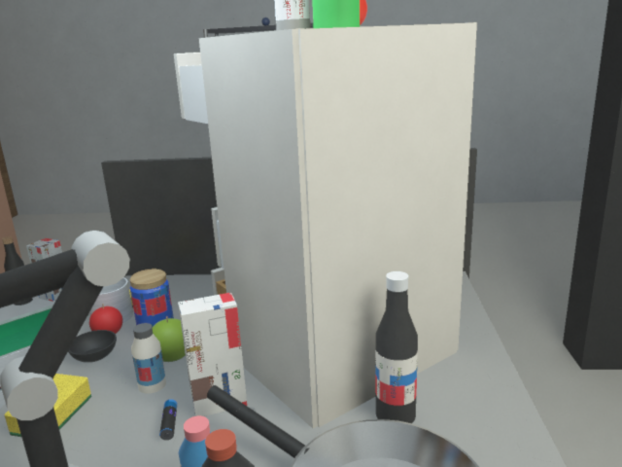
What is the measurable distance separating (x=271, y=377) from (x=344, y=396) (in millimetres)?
128

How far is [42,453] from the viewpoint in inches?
24.31

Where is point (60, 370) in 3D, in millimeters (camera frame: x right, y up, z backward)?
(-459, -250, -952)

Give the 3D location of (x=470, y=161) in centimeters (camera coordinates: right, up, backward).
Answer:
(36.0, 16.1, -119.6)

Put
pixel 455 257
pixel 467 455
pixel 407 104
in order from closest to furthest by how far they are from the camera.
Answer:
pixel 467 455
pixel 407 104
pixel 455 257

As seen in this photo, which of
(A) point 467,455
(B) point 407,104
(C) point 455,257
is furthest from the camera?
(C) point 455,257

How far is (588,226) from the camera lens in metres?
2.03

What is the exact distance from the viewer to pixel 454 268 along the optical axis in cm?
88.9

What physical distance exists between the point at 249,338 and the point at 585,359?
5.671ft

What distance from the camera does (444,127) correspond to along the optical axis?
78.7cm

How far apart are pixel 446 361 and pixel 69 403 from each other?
0.63 m

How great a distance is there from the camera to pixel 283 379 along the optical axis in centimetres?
82.2

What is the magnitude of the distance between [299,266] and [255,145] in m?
0.18

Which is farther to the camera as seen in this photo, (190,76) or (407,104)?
(190,76)

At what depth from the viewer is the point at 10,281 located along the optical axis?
24.34 inches

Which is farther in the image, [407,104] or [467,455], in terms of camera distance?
[407,104]

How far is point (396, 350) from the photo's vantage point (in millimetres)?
733

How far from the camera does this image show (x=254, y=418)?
0.72 m

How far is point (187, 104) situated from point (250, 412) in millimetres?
539

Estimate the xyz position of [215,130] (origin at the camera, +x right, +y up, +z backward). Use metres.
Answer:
(-0.148, 0.158, -0.808)

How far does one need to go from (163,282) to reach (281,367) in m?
0.32

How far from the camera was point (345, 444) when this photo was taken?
28.13 inches
